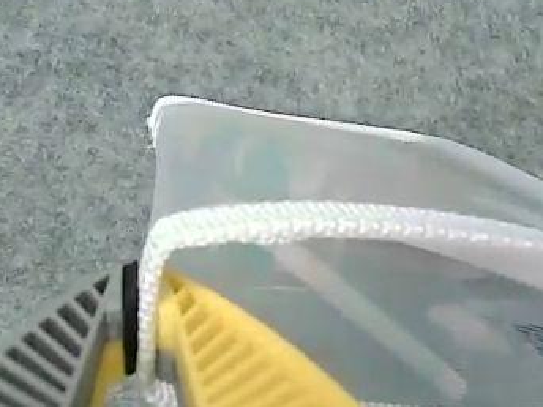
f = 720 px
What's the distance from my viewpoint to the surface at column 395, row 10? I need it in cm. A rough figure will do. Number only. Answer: 35
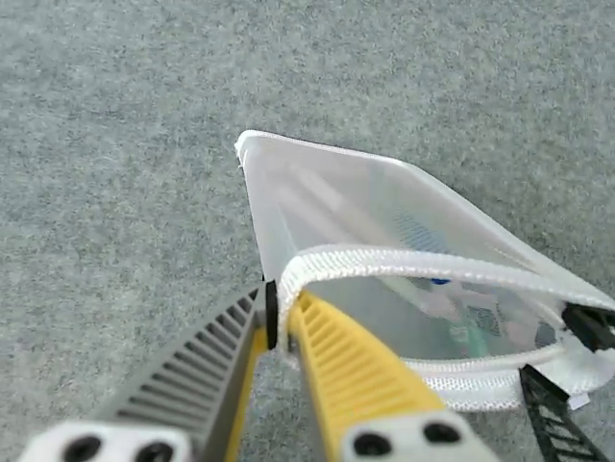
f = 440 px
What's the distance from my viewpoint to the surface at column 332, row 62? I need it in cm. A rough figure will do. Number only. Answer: 33
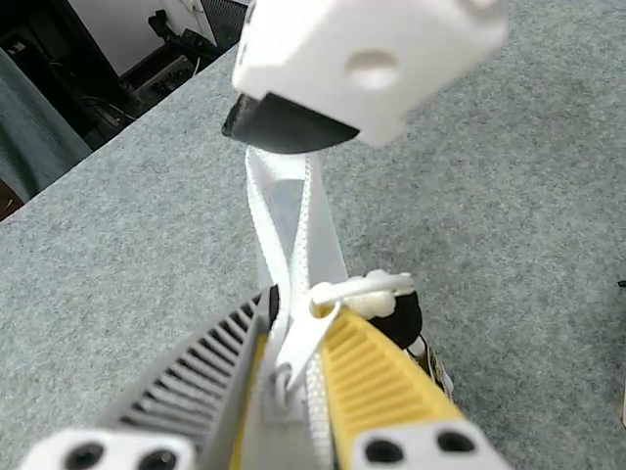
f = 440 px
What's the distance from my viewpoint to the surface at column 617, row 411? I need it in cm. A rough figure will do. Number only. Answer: 27
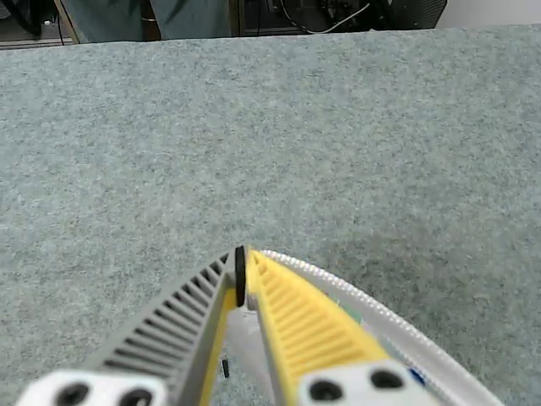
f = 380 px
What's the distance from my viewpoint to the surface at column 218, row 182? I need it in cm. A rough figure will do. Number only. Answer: 38
